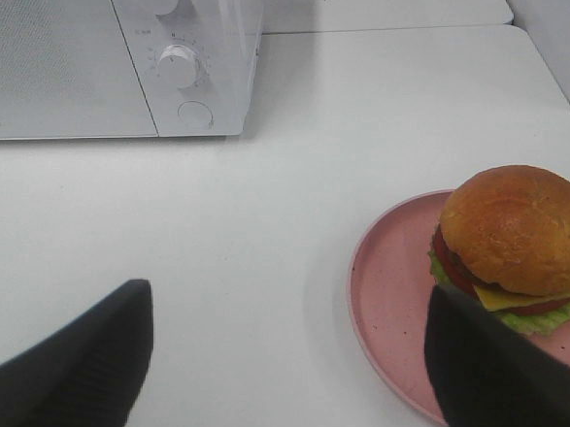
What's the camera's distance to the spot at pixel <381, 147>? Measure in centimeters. 50.5 centimeters
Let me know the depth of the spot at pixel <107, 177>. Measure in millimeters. 508 millimeters
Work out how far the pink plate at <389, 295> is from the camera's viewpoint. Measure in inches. 15.3 inches
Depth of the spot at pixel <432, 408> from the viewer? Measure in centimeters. 32.8 centimeters
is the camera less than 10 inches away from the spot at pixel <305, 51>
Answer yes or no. no
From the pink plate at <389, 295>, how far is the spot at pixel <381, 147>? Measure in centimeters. 17.8 centimeters
